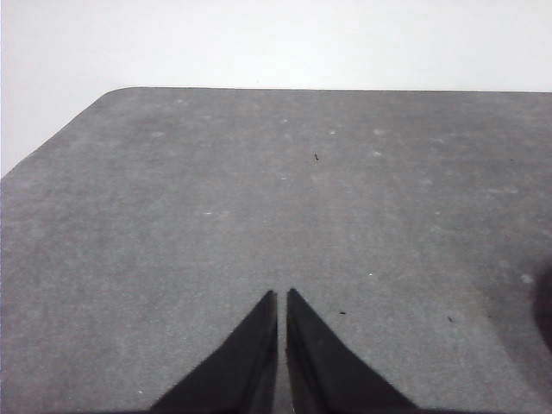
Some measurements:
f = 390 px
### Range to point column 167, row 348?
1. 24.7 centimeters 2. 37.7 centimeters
1

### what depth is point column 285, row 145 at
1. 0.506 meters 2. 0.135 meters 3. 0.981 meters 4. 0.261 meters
1

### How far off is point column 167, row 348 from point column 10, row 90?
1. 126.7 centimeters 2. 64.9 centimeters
2

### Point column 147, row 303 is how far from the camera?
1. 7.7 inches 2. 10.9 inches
2

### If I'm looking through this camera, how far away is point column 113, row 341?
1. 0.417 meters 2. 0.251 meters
2

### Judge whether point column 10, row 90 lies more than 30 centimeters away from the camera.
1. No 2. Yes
2

